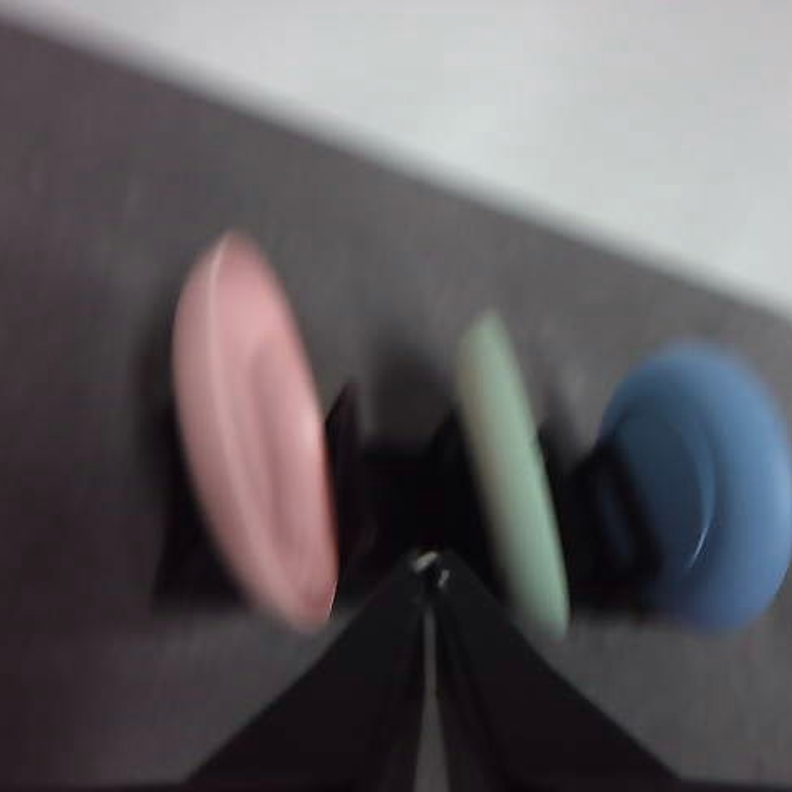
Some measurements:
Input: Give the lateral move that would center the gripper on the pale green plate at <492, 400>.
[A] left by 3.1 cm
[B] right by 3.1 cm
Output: B
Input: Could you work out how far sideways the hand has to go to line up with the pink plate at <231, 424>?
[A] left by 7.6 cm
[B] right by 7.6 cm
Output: A
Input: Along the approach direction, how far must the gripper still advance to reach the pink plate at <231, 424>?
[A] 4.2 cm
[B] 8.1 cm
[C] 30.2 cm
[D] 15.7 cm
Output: D
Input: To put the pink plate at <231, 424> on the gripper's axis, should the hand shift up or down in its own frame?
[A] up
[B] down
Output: B
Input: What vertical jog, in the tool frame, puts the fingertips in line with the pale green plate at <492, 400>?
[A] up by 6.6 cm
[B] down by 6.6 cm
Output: B
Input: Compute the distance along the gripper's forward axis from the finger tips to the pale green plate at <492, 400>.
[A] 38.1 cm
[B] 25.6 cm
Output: B
